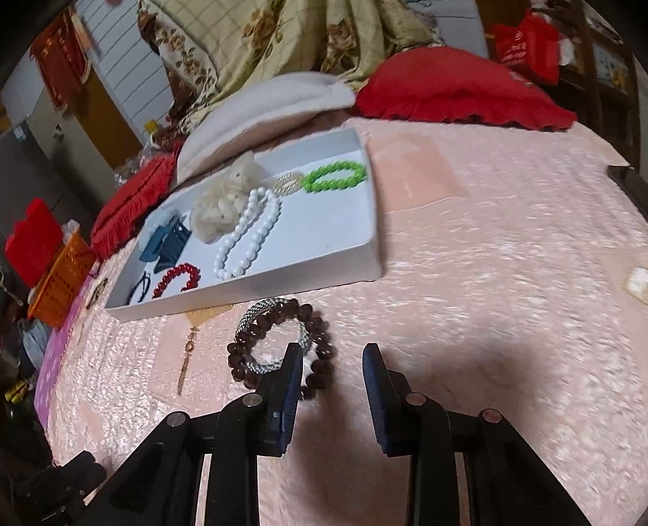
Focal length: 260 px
Measured from the camera, the farther of point (207, 410) and the gold pendant at (188, 353) is the gold pendant at (188, 353).
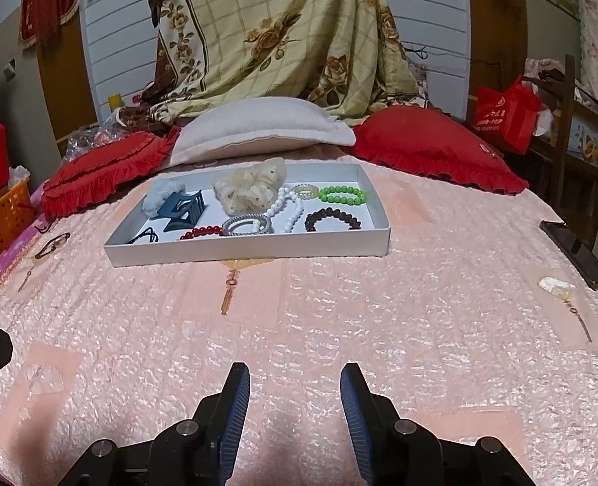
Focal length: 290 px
Measured from the camera, the farther of point (518, 264) and point (412, 110) is point (412, 110).
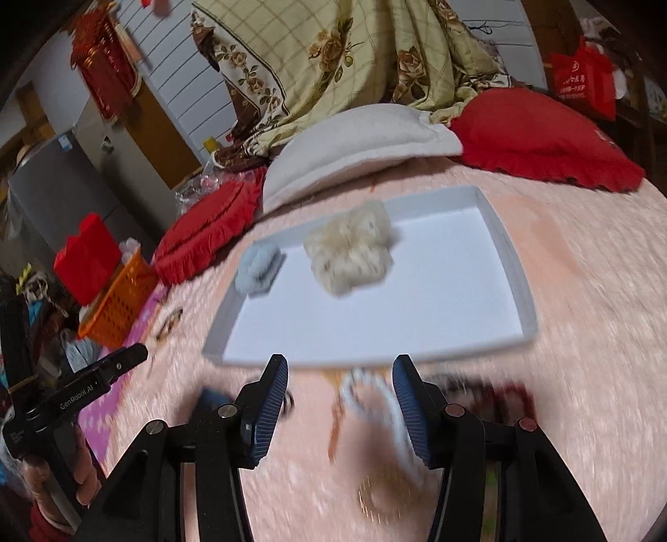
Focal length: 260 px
Measured from the camera, the farther of the pale blue scrunchie at (258, 267) and point (194, 271) is point (194, 271).
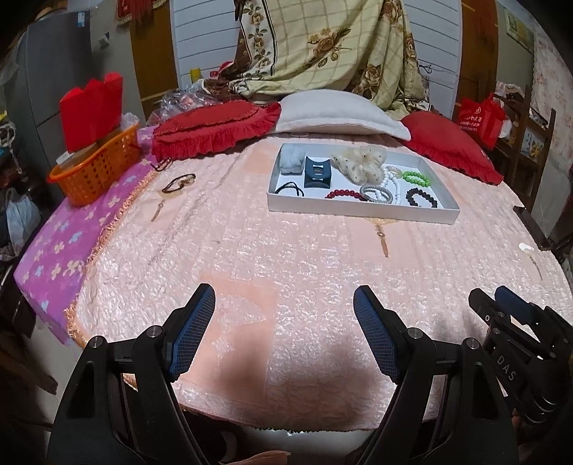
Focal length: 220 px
Measured from the camera, the farther of the white pillow at (340, 114) and point (444, 175) is the white pillow at (340, 114).
